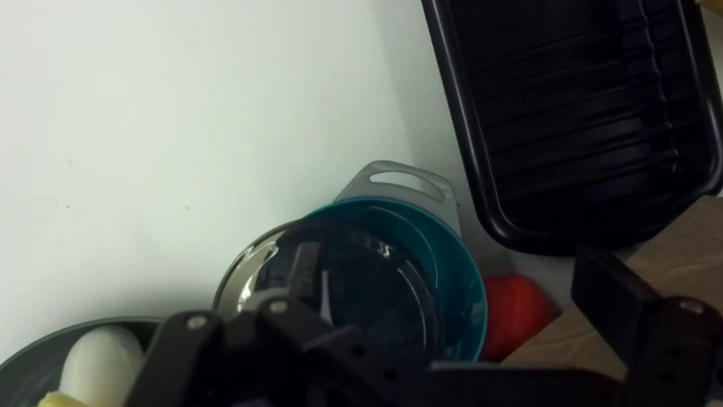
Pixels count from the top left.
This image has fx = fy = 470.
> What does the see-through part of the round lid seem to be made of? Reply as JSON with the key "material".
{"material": "glass"}
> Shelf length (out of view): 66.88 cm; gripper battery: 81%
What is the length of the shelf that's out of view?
66.88 cm
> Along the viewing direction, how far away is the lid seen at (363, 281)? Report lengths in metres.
~0.218 m.
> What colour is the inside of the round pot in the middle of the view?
The inside of the pot is teal.
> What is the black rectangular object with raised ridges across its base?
It is a tray, like one used for baking or roasting.
